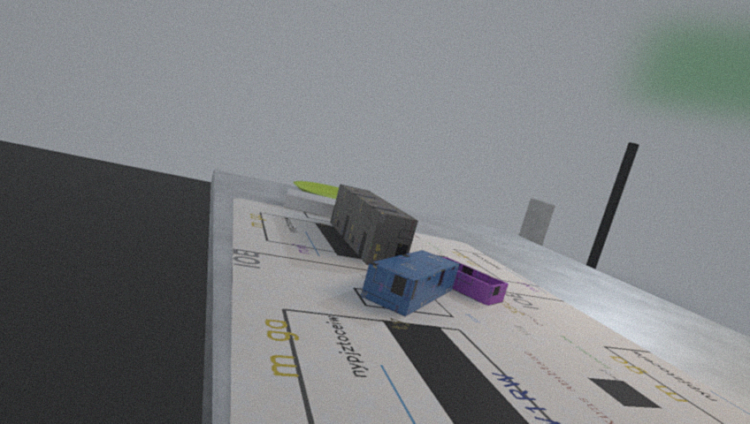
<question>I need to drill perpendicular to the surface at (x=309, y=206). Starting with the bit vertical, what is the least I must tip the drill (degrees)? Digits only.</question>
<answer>90</answer>
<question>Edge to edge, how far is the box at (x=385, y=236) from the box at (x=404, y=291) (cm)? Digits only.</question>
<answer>1.4</answer>
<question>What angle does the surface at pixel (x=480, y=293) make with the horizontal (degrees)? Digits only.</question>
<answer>90</answer>
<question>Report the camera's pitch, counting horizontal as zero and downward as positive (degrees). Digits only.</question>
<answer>9</answer>
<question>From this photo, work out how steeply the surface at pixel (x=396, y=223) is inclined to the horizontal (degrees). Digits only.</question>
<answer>90</answer>
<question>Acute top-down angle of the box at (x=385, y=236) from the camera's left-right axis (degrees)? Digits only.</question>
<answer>72</answer>
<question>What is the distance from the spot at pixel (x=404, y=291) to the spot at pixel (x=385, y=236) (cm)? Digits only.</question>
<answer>11.7</answer>
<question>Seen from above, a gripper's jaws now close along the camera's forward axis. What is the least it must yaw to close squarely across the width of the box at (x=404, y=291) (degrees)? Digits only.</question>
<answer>61</answer>
